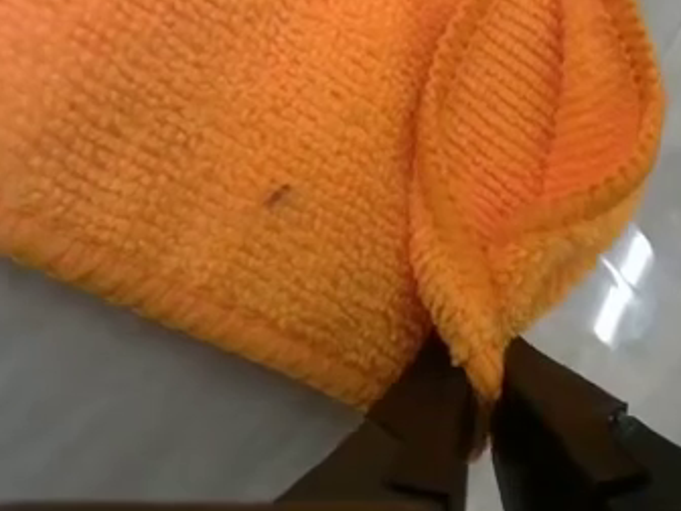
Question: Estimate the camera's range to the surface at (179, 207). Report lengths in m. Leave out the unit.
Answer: 0.09

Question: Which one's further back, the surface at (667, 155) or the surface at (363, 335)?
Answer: surface at (667, 155)

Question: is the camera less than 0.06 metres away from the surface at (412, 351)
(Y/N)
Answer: N.

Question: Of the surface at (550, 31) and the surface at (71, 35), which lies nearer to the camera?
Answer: surface at (71, 35)

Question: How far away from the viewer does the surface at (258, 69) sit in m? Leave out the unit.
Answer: 0.09

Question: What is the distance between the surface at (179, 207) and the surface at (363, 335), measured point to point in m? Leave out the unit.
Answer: 0.03

